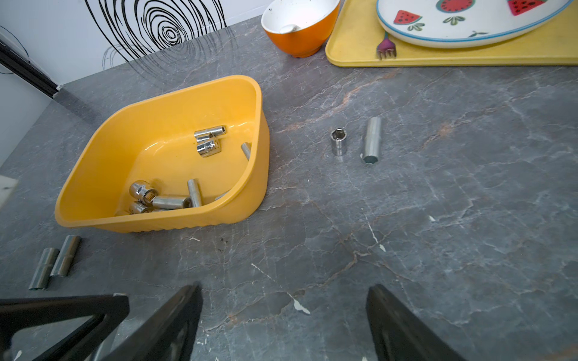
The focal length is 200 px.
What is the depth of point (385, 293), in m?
0.085
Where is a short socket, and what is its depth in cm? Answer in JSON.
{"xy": [338, 142], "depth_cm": 21.0}
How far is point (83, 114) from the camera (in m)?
0.467
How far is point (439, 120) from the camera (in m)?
0.214
